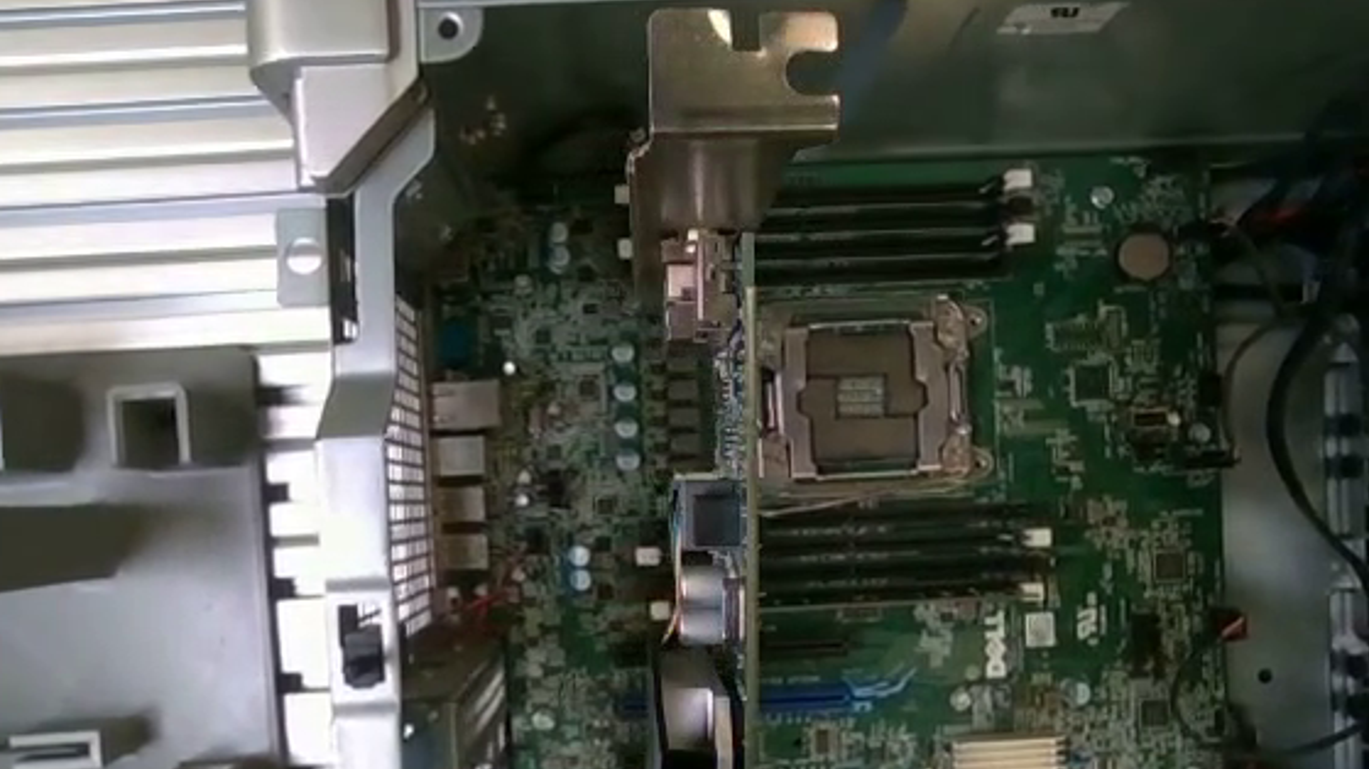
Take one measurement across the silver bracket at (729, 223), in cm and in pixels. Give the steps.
Real size ≈ 4.1 cm
Edges: (726, 328), (736, 49)
Size in the image = √((736 − 726)² + (328 − 49)²) = 279 px
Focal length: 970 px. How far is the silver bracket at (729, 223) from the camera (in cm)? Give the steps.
Distance = focal length × real size / size in the image = 970 × 4.1 / 279 = 14.3 cm
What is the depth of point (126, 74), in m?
0.391
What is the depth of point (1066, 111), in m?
0.336
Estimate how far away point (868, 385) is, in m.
0.373
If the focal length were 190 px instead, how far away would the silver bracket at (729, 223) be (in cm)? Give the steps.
Distance = focal length × real size / size in the image = 190 × 4.1 / 279 = 2.8 cm
